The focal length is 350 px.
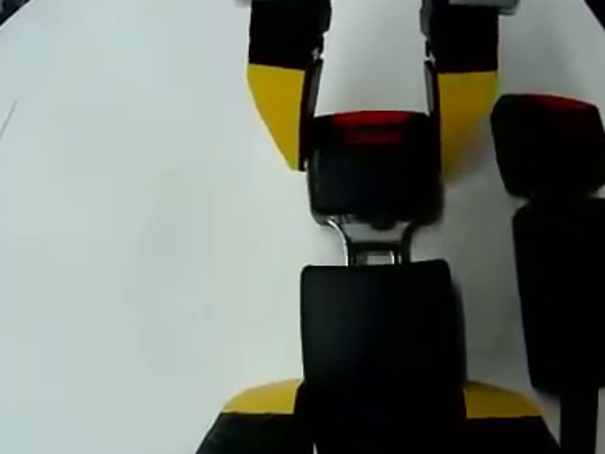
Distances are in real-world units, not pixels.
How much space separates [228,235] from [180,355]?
0.060 meters

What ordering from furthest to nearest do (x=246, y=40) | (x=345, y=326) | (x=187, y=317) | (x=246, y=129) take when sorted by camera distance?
(x=246, y=40)
(x=246, y=129)
(x=187, y=317)
(x=345, y=326)

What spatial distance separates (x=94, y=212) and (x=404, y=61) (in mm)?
197

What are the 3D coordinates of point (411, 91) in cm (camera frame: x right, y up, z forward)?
(5.3, 6.9, 16.2)

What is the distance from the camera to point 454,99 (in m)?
0.104

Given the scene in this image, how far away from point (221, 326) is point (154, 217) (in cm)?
6.8

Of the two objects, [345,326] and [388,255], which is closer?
[345,326]

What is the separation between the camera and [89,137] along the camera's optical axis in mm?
207

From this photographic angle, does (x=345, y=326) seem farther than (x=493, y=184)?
No

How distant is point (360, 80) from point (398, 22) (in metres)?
0.055

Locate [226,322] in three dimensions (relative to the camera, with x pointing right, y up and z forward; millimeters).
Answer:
(-34, -41, 145)

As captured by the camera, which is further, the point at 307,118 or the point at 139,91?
the point at 139,91

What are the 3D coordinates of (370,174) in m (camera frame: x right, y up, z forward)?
(0.025, 0.019, 0.126)

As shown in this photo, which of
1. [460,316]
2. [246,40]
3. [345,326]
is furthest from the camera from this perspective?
[246,40]

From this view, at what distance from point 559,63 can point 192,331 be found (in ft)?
0.809

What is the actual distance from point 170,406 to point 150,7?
30.9 cm

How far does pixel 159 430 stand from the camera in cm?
13.6

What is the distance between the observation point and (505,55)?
0.521 ft

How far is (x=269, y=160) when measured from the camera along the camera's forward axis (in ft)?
0.542

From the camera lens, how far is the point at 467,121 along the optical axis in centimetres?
11.0

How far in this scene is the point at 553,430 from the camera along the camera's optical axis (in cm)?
9.8

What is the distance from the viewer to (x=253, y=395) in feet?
0.311

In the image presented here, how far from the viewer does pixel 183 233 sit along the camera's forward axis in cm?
16.3
